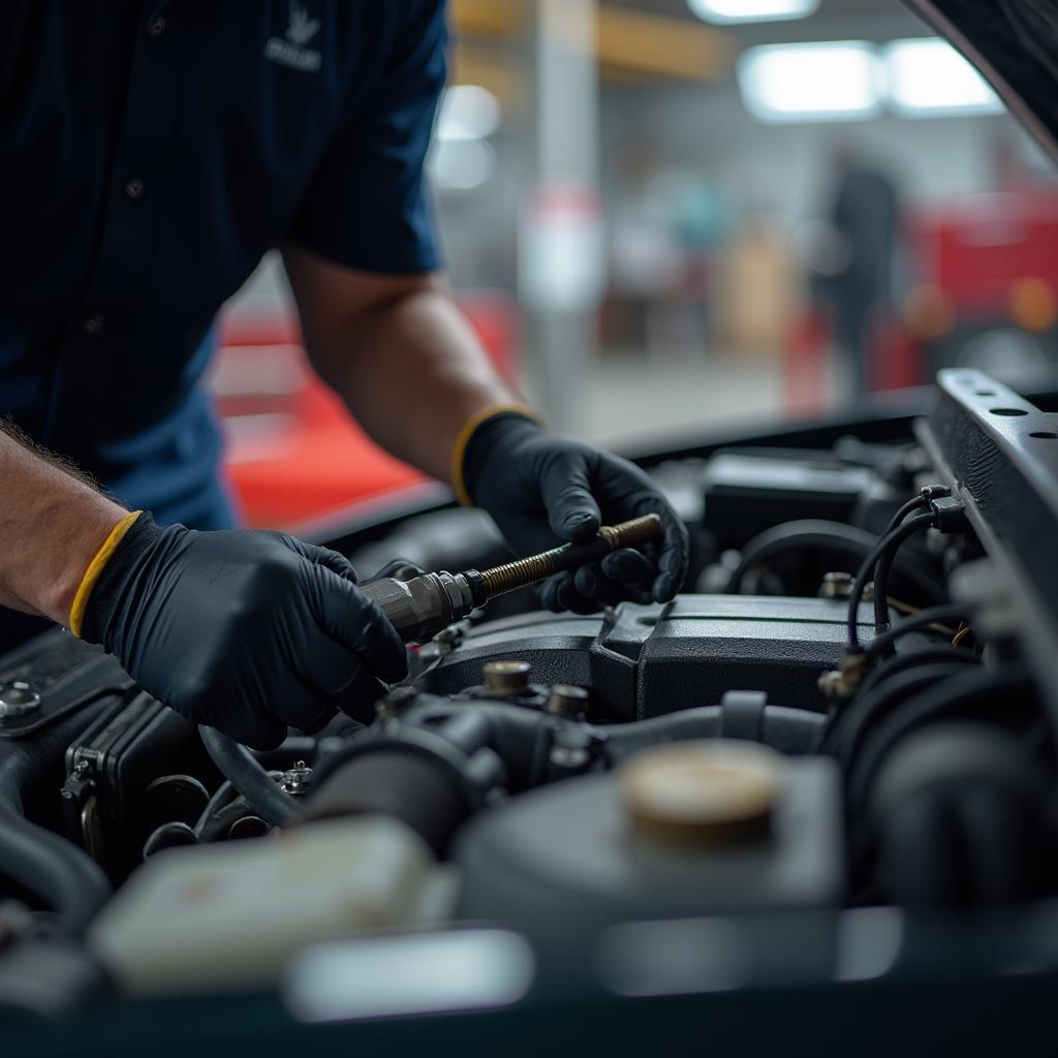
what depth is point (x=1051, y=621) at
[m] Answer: 0.831 m
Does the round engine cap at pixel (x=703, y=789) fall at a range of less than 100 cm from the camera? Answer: yes
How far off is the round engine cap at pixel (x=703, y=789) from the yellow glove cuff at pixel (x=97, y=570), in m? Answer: 0.488 m
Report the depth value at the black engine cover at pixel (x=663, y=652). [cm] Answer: 109.1 cm
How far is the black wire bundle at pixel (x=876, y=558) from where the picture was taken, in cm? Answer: 107.5 cm
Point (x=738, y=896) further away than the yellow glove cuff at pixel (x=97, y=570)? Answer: no
